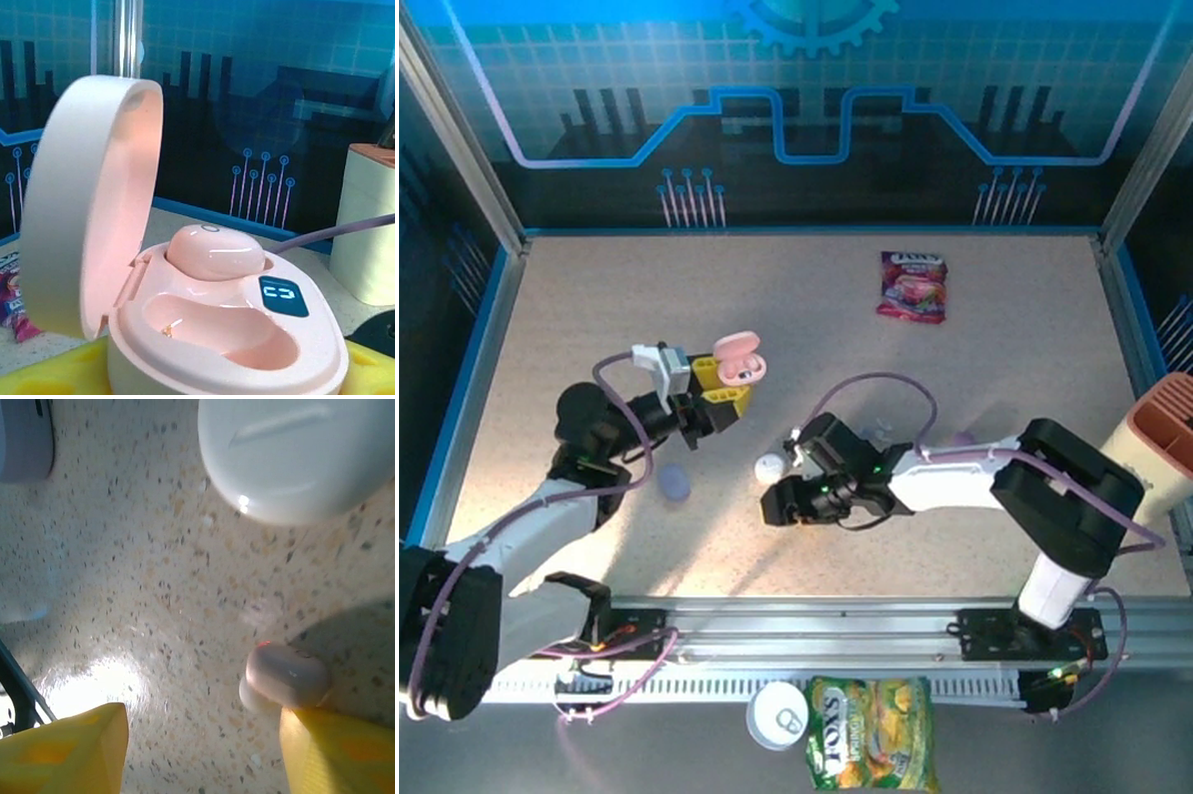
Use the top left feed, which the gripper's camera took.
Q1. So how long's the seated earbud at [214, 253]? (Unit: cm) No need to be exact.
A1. The estimate for the length of the seated earbud at [214, 253] is 2 centimetres.

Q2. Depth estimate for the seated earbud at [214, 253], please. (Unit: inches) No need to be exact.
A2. The estimated depth of the seated earbud at [214, 253] from the camera is 3 inches.

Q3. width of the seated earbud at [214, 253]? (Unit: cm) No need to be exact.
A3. From the image, the width of the seated earbud at [214, 253] is estimated at 1 centimetre.

